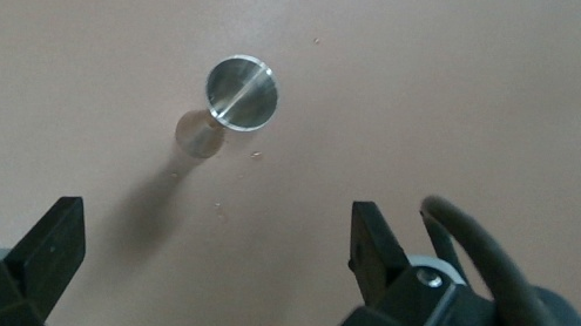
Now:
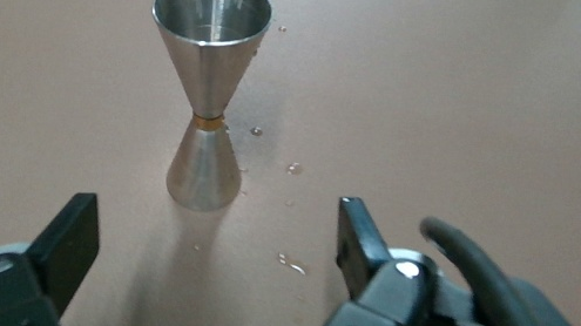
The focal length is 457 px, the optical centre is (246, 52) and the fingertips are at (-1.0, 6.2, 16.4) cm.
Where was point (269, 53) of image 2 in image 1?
[297, 58]
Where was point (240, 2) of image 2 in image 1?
[264, 92]
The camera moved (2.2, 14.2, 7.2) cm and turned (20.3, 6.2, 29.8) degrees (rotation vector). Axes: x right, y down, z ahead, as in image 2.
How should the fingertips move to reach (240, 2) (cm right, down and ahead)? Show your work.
Same point in image 1: (264, 92)
Lens distortion: small
Without the rotation = (264, 92) rotated by (-20.3, -6.2, -29.8) degrees = (279, 257)
Disparity in y = 257 - 2 = 255 px
Pixels from centre = 257 - 52 = 205 px
Depth = (focal length · move down - pixels from centre · move ahead) / disparity = (457 · 14.2 - 205 · 7.2) / 255 = (6489.4 - 1476) / 255 = 5013.4 / 255 = 19.7 cm
Right of the camera = (x - centre x) · depth / focal length = (240 - 246) · 19.7 / 457 = -0.3 cm
Down from the camera = (y - centre y) · depth / focal length = (2 - 52) · 19.7 / 457 = -2.2 cm
From the fingertips = (right, down, depth) - fingertips = (-0.3, -2.2, 19.7) - (-1.0, 6.2, 16.4) = (0.7, -8.4, 3.3) cm
Would the fingertips close on that exact spot? no
